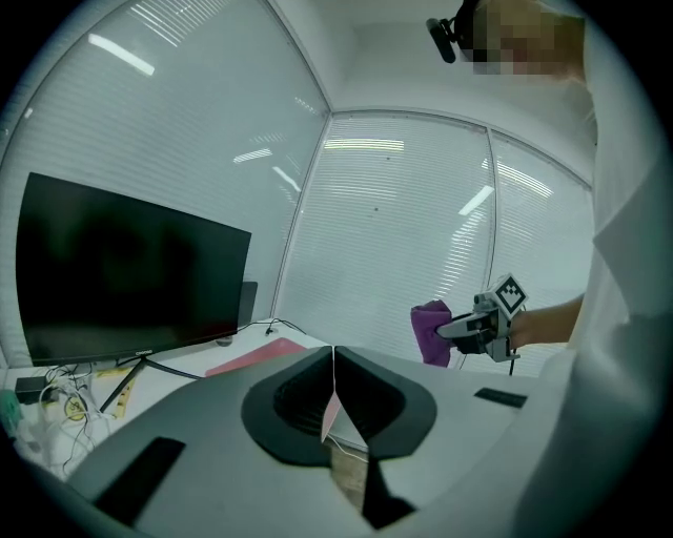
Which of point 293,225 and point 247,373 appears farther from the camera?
point 293,225

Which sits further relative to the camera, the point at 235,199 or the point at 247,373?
the point at 235,199

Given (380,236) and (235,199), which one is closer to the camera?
(235,199)

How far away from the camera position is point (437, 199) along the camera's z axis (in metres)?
0.741

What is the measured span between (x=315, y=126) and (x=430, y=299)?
4.399 feet

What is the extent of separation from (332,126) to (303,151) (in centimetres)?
40.7

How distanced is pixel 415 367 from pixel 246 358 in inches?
25.93

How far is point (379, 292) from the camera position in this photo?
2.694 ft

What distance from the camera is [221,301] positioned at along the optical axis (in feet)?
1.430

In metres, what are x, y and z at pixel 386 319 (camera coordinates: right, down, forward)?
(0.280, 0.270, 0.799)

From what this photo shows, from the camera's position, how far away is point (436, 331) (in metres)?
0.267

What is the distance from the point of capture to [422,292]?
748 mm

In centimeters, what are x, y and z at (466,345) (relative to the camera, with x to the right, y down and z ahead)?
(26.0, 14.9, 24.0)

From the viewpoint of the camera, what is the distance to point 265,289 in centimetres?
90.8

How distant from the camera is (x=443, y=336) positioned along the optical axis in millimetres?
254

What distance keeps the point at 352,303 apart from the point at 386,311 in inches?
7.40

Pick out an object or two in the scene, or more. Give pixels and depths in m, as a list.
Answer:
- cloth (428, 332): 0.277 m

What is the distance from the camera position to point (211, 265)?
0.391 meters
